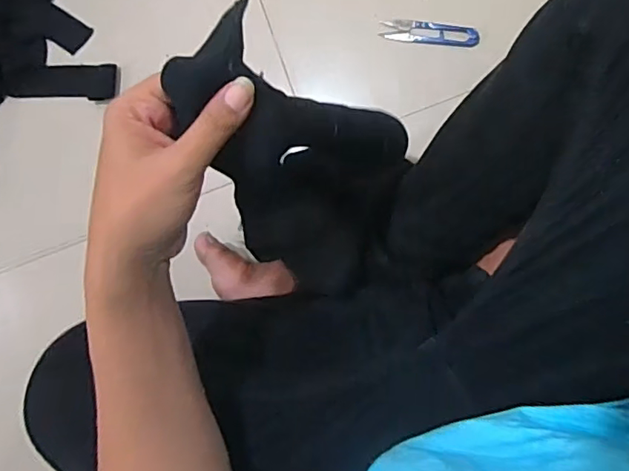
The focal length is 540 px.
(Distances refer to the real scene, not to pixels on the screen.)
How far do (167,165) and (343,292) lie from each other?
0.272 metres

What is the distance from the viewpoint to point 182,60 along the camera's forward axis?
0.337m

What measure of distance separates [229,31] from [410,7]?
14.68 inches

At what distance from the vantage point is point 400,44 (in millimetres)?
657

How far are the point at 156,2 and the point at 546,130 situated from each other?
1.783 feet

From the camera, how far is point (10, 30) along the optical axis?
75.4cm

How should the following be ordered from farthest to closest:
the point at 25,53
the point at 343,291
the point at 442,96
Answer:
the point at 25,53 > the point at 442,96 > the point at 343,291

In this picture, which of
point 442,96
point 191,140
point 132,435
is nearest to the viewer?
point 191,140

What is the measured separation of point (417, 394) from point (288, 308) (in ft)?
0.478

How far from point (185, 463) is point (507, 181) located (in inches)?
12.95

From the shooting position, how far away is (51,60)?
29.23 inches

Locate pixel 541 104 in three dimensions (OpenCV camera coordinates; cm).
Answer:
(18.1, -10.4, 41.6)

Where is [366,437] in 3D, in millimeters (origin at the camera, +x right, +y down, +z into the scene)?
(44, 165, 467)

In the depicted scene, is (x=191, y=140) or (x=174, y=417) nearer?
(x=191, y=140)

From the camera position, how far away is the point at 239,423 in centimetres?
46.4

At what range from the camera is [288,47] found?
681 millimetres

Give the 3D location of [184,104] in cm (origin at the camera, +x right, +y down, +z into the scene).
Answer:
(-8.2, -8.4, 34.4)

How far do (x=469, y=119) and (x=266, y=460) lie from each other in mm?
340

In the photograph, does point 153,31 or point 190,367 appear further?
point 153,31

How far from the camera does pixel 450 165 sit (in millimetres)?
502

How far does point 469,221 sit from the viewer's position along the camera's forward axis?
49.0cm

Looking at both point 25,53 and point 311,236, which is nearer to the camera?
point 311,236

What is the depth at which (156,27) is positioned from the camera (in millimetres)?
707
